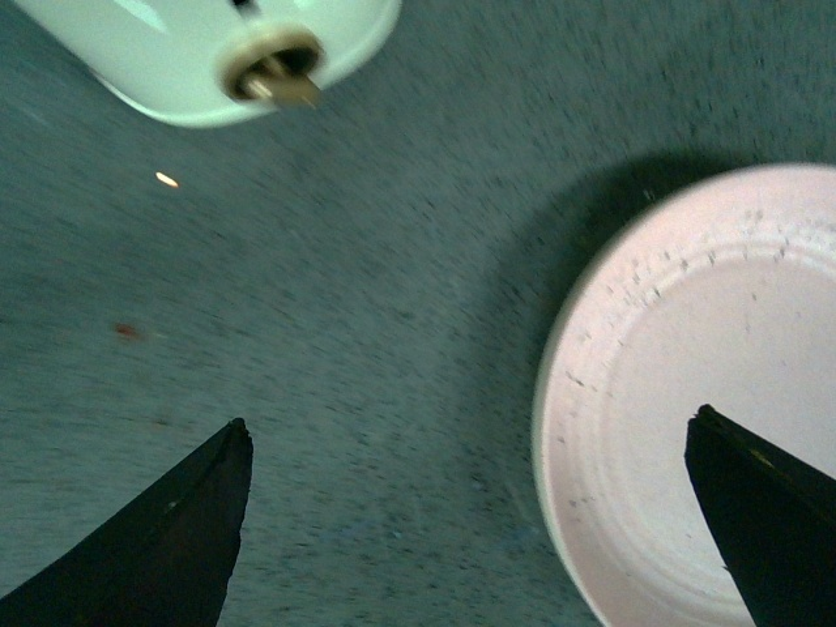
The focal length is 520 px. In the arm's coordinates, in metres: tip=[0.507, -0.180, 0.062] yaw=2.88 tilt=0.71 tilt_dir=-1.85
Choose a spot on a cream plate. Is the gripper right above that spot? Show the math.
Cream plate: pixel (707, 306)
Going straight down, the gripper lands at: (426, 424)
Offset right in the picture ~ 0.134 m
Offset up in the picture ~ 0.059 m
Picture right, in the arm's axes = (cos(yaw), sin(yaw)) = (cos(2.88), sin(2.88)) = (-0.966, 0.259)
Picture up, in the arm's axes = (-sin(yaw), cos(yaw)) = (-0.259, -0.966)
Move = offset right * picture right + offset up * picture up = 0.134 * (-0.966, 0.259) + 0.059 * (-0.259, -0.966) = (-0.145, -0.022) m
Goal = tip + move = (0.507, -0.180) + (-0.145, -0.022) = (0.362, -0.202) m
Distance to move = sqrt((-0.145)**2 + (-0.022)**2) = 0.147 m
Lined up (within 0.02 m)? 0.147 >= 0.02, so no
